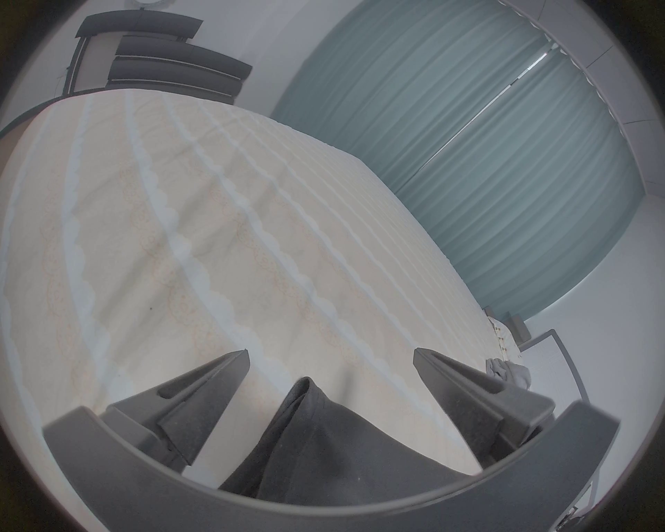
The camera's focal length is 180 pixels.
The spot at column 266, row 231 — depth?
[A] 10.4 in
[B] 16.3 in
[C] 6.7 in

C

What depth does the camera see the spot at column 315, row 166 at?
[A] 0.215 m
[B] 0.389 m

B

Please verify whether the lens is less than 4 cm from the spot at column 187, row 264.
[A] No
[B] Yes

A

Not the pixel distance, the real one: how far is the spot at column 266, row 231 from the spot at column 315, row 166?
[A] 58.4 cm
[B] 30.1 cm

B

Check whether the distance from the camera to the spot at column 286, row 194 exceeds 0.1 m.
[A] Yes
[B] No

A

